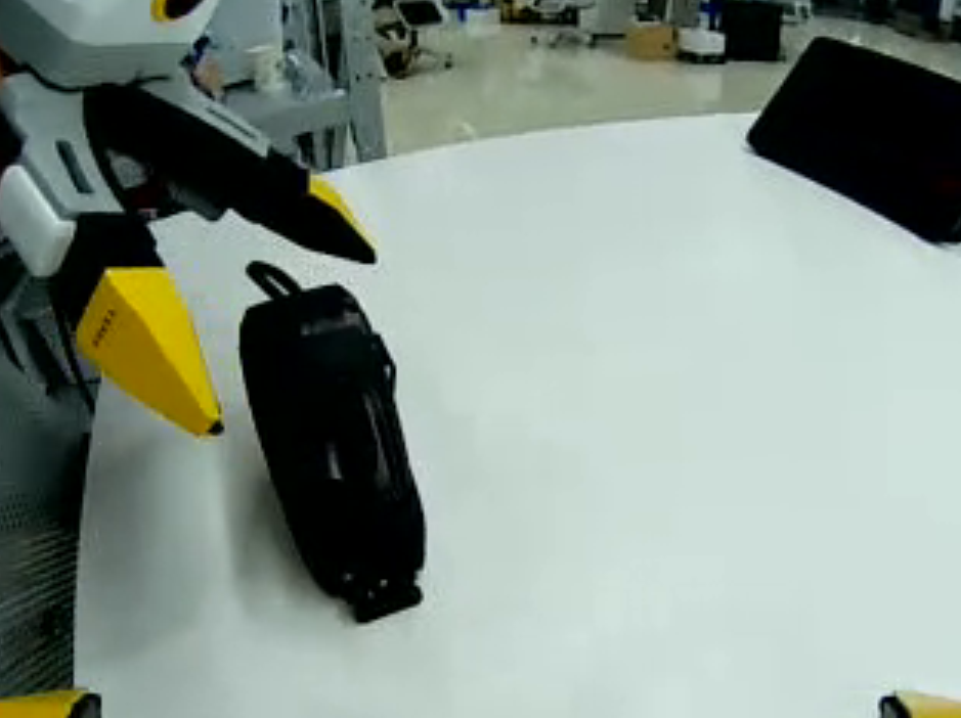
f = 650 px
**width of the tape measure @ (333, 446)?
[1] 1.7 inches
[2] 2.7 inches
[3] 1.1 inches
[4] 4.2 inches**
1

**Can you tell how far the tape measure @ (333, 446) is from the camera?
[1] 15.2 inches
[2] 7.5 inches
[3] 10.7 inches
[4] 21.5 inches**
2

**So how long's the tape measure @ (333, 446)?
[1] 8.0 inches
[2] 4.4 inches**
2

